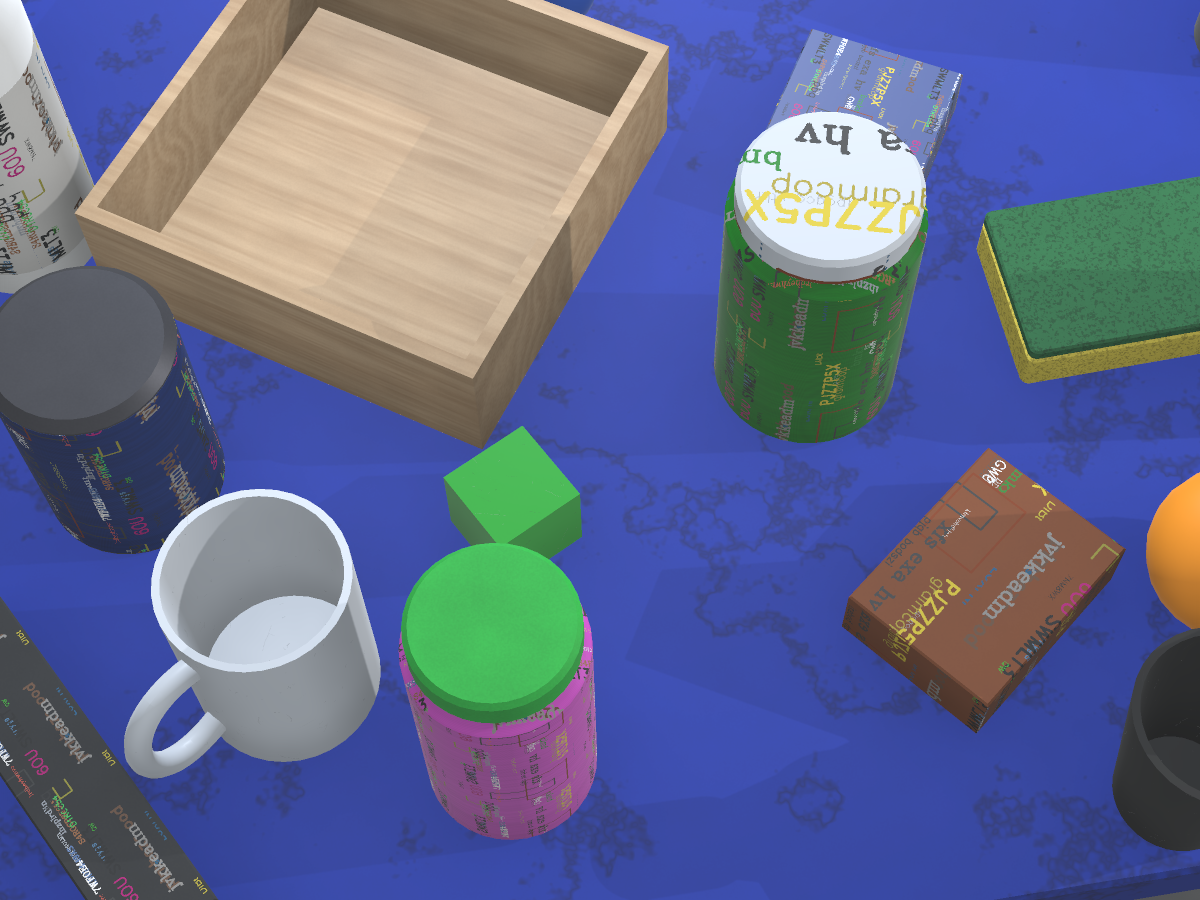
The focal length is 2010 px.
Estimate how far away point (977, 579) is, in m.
0.787
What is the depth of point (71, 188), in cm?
86.2
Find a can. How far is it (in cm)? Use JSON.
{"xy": [106, 407], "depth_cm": 73.6}
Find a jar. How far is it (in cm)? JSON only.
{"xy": [501, 689], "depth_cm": 65.4}
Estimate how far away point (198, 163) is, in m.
0.911
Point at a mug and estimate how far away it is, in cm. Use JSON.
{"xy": [252, 611], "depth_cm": 81.3}
